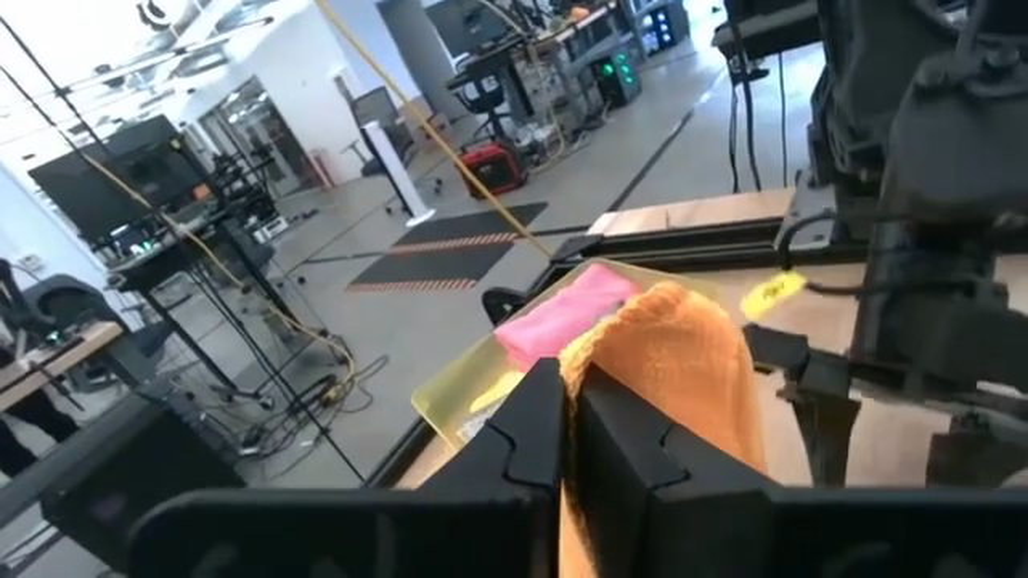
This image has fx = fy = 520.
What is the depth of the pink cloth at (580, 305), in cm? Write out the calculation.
True size ≈ 13.6 cm
Edges: (509, 354), (622, 277)
Size in the image = √((622 − 509)² + (354 − 277)²) = 137 px
Depth = focal length × true size ÷ size in the image = 520 × 13.6 ÷ 137 = 51.6 cm
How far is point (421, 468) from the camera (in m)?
0.509
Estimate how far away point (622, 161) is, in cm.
364.1
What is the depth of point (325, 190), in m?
5.190
